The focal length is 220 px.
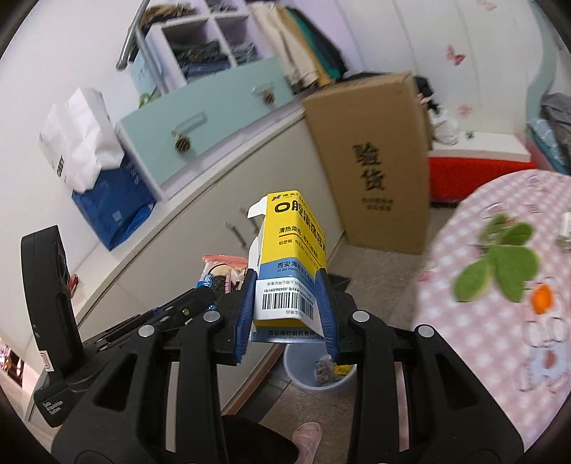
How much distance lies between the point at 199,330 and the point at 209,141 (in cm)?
70.7

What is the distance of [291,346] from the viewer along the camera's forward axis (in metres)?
0.64

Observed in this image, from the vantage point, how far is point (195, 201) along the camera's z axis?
21.86 inches

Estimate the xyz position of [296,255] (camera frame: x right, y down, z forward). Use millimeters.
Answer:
(5, 19, 114)

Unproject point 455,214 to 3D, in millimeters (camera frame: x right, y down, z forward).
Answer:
(233, -7, 238)

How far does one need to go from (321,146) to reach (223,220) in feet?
1.77

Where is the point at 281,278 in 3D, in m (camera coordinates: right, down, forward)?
(-0.003, 0.029, 0.107)

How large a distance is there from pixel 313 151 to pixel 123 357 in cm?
97.6

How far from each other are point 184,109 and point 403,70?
4.071ft

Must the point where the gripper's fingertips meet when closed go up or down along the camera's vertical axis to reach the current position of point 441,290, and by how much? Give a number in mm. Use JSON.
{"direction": "down", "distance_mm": 36}

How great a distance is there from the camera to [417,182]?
0.77m

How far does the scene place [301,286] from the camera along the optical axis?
0.10 m

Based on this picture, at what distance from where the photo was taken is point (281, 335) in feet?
0.33

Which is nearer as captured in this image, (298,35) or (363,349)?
(363,349)

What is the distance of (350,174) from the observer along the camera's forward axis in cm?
92.5

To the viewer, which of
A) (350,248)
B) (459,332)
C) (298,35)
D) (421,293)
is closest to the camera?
(459,332)

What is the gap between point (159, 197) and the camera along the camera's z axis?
602 millimetres

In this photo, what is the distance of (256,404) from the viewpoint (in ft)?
2.26

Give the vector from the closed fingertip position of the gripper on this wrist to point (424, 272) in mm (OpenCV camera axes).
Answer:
(151, 22, 75)

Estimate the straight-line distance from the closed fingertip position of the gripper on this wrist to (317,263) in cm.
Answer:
2.1

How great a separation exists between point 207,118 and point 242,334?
0.73m

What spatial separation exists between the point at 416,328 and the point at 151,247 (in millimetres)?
553

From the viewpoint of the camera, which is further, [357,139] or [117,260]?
[357,139]

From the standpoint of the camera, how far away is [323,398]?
63.6cm

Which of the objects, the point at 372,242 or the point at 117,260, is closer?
the point at 117,260

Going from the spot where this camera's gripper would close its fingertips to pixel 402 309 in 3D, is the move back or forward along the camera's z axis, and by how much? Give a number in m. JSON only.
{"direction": "forward", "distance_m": 0.152}

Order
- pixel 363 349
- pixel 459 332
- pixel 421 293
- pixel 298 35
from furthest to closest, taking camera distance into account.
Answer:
pixel 298 35, pixel 421 293, pixel 459 332, pixel 363 349
